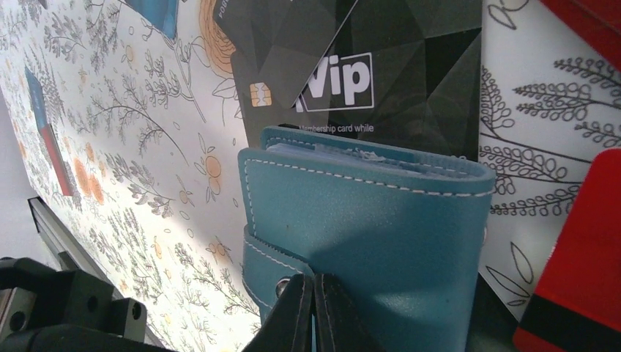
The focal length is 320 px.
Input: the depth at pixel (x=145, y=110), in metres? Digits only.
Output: 0.187
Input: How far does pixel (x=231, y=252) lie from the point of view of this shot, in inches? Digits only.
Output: 6.4
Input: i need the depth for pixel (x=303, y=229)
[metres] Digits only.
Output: 0.093
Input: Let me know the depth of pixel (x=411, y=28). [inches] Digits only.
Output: 3.0
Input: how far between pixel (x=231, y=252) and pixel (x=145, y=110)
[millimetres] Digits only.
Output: 101
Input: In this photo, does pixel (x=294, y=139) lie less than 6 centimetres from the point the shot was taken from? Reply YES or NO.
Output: NO
